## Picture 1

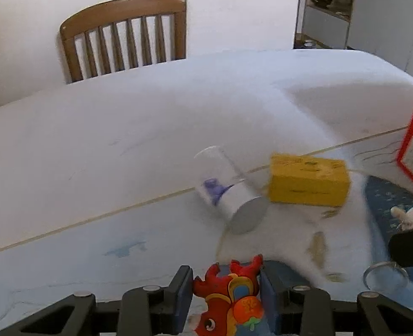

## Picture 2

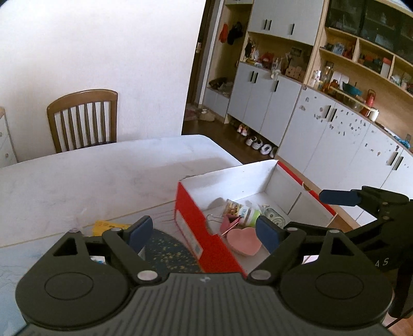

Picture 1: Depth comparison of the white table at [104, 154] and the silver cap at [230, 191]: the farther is the white table.
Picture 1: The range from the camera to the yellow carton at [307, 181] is 25.1 centimeters.
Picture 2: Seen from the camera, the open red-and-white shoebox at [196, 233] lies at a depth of 31.0 centimeters.
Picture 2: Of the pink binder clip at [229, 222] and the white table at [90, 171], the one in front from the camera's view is the pink binder clip.
